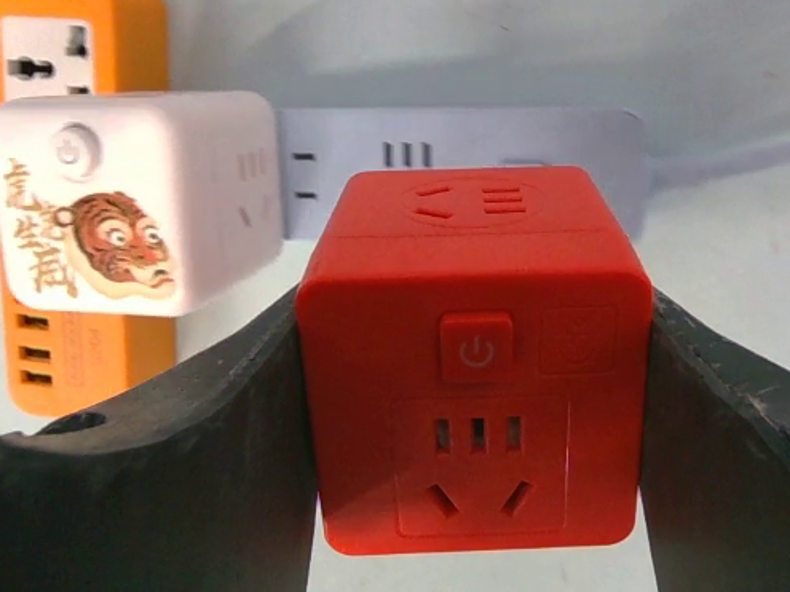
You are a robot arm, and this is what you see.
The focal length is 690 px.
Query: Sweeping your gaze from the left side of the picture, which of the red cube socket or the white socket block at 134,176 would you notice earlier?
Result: The white socket block
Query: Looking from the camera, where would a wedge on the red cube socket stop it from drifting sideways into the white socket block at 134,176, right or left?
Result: Left
